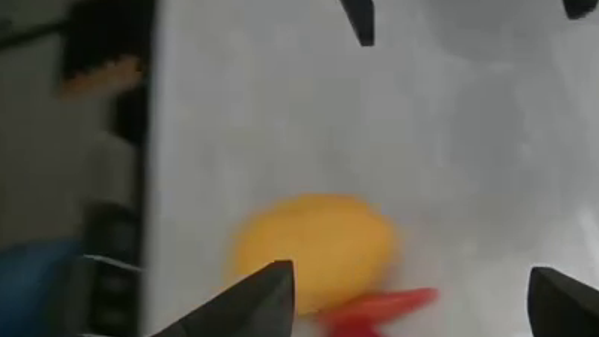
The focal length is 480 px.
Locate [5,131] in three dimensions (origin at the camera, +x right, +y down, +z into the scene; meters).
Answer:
(-1.013, -0.122, 1.860)

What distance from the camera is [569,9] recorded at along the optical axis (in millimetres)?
132

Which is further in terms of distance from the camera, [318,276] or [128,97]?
[128,97]

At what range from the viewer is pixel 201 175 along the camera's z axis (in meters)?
0.32

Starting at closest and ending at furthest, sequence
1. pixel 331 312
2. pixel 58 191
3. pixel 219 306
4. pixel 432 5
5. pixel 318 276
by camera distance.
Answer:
1. pixel 219 306
2. pixel 318 276
3. pixel 331 312
4. pixel 432 5
5. pixel 58 191

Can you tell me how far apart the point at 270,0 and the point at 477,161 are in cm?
20.3

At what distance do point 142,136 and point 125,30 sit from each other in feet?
0.40

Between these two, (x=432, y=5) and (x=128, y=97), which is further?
(x=128, y=97)

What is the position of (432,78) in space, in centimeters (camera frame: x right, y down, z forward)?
(8.1, -5.4, 28.7)

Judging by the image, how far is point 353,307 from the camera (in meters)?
0.23

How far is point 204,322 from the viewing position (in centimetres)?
7.5

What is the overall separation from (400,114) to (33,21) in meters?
2.21

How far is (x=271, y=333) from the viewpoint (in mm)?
87

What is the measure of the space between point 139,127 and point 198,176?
71 mm

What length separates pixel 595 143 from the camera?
0.23 meters

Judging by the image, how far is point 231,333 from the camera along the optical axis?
0.07 meters

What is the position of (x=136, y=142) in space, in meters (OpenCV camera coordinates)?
(-0.110, -0.017, 0.353)

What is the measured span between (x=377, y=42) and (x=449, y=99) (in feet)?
0.22

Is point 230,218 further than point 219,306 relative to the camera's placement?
Yes

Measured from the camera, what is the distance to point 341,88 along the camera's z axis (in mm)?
308

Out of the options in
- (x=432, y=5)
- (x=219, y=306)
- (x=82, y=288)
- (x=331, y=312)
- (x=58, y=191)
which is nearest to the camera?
(x=219, y=306)

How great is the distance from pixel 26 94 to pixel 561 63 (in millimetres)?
2010

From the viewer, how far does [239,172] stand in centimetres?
30.7
